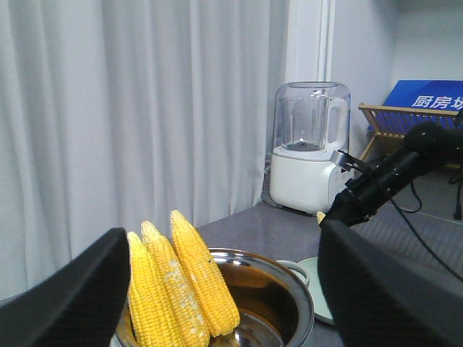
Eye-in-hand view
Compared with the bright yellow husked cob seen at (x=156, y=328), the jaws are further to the right in the image.
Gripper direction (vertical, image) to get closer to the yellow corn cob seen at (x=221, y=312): down.
